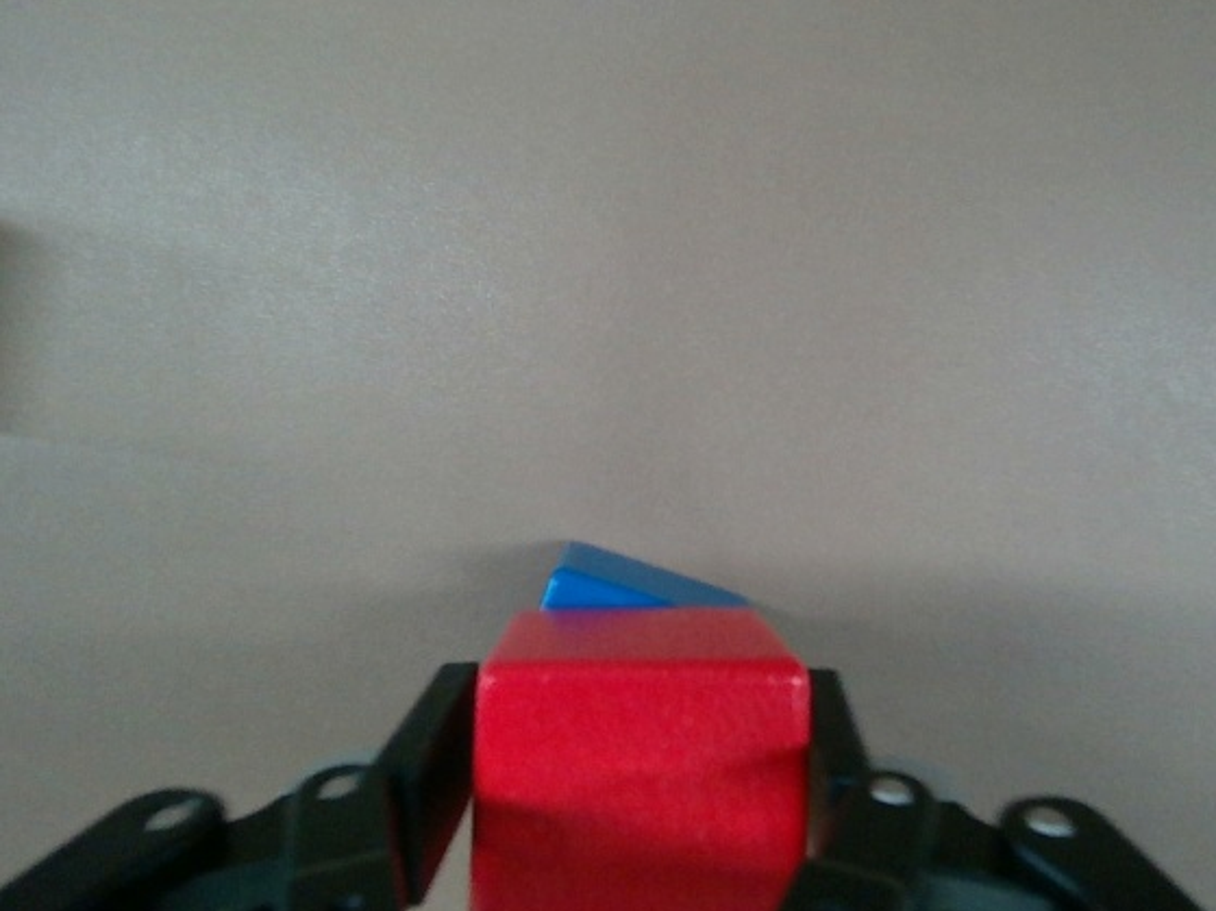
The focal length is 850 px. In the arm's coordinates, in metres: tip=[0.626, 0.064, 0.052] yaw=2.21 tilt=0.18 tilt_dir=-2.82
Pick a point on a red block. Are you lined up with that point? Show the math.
Red block: at (642, 781)
Where the gripper would land: (646, 712)
Gap right in the image ≈ -0.001 m
Gap up in the image ≈ -0.001 m
Image right, in the arm's axes = (cos(yaw), sin(yaw)) = (cos(2.21), sin(2.21)) = (-0.597, 0.803)
Image up, in the arm's axes = (-sin(yaw), cos(yaw)) = (-0.803, -0.597)
Move = gap right · image right + gap up · image up = -0.001 · (-0.597, 0.803) + (-0.001) · (-0.803, -0.597) = (0.001, 0.000) m
New position = tip + move = (0.626, 0.064) + (0.001, 0.000) = (0.627, 0.064) m
Length of the move = √(0.001² + 0.000²) = 0.001 m
Lined up (within 0.02 m)? 0.001 < 0.02, so yes
